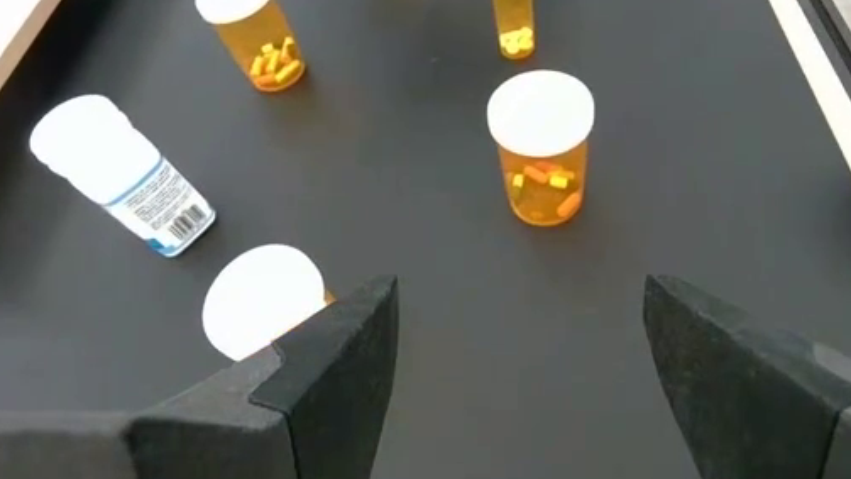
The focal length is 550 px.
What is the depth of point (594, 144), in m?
0.302
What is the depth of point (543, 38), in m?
0.356
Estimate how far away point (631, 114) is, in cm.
31.0
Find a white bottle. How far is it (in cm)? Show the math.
Position in the image: (88, 146)
Edges: (96, 202), (153, 144)
Size in the image = sqrt((153 - 96)^2 + (202 - 144)^2) = 81 px
True size ≈ 3.7 cm
Depth = focal length * true size / size in the image = 550 * 3.7 / 81 = 25.1 cm
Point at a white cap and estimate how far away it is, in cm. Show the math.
Position in the image: (540, 109)
Edges: (488, 113), (592, 113)
Size in the image = 592 - 488 = 104 px
True size ≈ 4.5 cm
Depth = focal length * true size / size in the image = 550 * 4.5 / 104 = 23.8 cm
